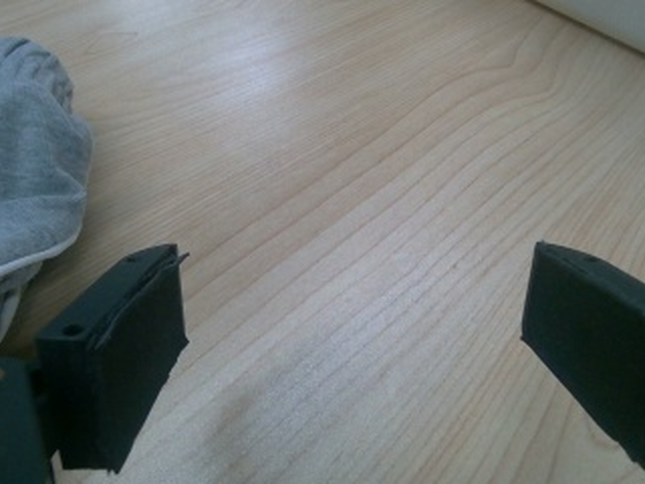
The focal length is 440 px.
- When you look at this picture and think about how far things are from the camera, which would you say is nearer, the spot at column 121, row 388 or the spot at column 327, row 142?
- the spot at column 121, row 388
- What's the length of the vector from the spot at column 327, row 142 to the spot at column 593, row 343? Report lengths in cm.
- approximately 14.6 cm
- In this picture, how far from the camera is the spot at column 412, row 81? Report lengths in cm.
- approximately 22.9 cm
